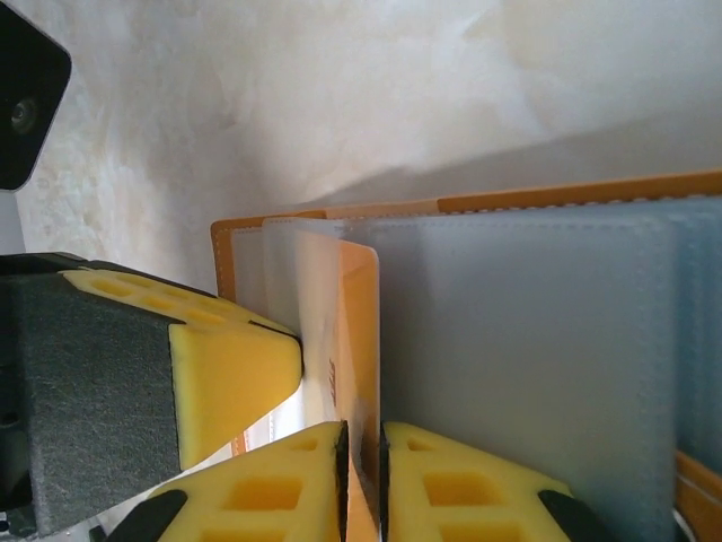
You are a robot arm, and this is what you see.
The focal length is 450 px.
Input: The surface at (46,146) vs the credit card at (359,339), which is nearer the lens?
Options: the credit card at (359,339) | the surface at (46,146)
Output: the credit card at (359,339)
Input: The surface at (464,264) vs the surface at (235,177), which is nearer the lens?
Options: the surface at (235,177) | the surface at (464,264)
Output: the surface at (464,264)
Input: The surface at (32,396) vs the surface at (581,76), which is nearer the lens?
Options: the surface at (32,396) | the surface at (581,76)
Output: the surface at (581,76)
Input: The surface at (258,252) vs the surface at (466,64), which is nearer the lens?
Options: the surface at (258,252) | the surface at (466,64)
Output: the surface at (466,64)
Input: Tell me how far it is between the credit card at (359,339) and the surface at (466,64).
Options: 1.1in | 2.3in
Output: 2.3in
